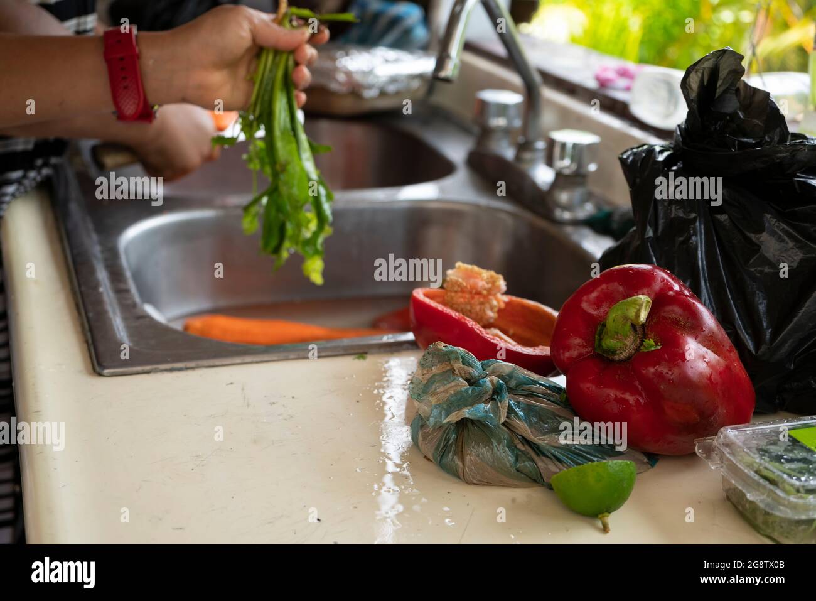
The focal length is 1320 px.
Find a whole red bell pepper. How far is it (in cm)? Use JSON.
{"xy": [649, 359], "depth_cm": 67.5}
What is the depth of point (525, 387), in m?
0.71
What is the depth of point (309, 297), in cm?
114.6
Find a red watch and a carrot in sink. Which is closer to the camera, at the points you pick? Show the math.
Red watch: pixel (125, 75), depth ≈ 86.3 cm
Carrot in sink: pixel (271, 331), depth ≈ 102.4 cm
Depths: 86.3 < 102.4
Answer: red watch
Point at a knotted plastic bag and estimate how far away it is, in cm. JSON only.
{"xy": [496, 422], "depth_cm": 68.2}
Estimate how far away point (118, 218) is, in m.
1.03
